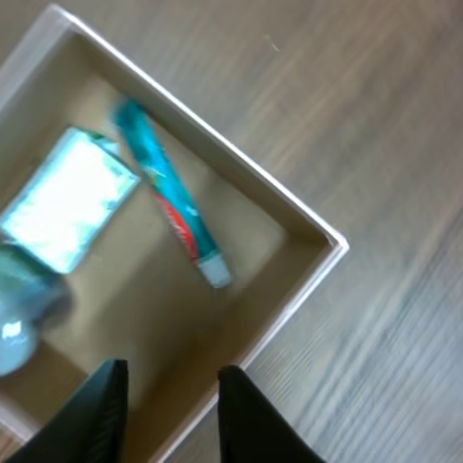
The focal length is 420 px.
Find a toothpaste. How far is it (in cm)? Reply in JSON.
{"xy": [175, 199], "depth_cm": 28.6}
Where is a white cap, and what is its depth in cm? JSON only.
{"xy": [212, 268], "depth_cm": 29.5}
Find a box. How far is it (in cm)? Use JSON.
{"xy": [149, 317], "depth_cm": 31.6}
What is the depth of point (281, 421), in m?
0.065
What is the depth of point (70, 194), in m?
0.282
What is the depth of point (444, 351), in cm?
31.5
